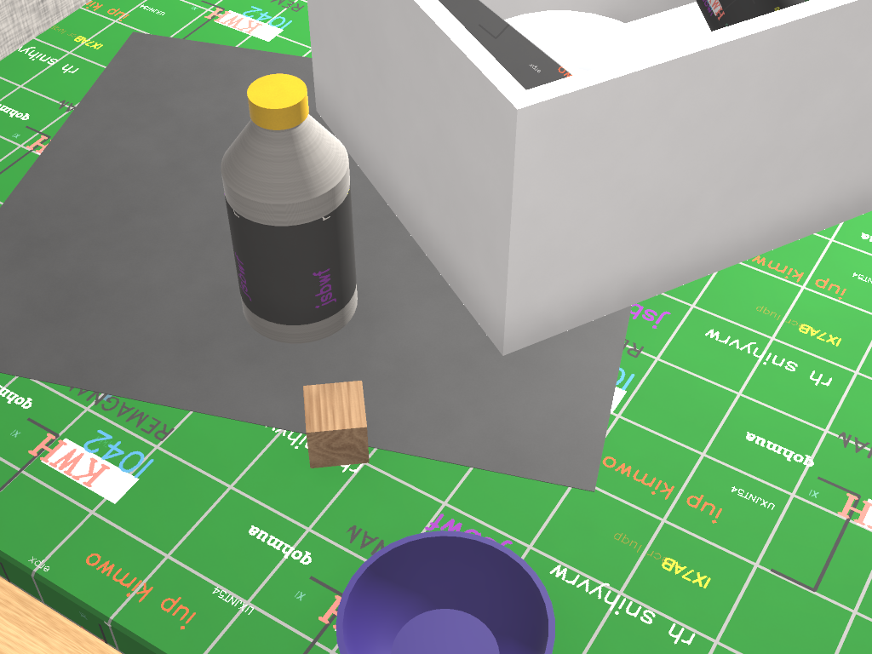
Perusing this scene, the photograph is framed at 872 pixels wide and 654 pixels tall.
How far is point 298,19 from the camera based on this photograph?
94.2 cm

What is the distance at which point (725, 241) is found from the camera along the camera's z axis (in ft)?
2.402

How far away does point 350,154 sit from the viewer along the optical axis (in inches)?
32.52

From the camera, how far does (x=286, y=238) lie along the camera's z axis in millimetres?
649

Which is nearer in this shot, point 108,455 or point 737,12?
point 108,455

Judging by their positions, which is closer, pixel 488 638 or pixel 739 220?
pixel 488 638

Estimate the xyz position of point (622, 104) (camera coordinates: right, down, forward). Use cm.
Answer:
(9.1, -10.9, 61.1)

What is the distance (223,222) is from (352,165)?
0.318 ft

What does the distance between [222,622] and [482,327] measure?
229mm

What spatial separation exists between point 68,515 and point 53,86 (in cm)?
37.8

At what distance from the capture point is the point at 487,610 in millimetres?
580

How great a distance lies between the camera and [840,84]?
686mm

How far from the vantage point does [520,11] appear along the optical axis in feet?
2.871

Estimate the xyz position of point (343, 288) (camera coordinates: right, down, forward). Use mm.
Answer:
(-52, -22, 697)

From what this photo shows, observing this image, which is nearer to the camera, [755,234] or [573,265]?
[573,265]

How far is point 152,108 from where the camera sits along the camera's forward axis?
86.2cm

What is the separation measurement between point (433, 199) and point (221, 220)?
0.488ft
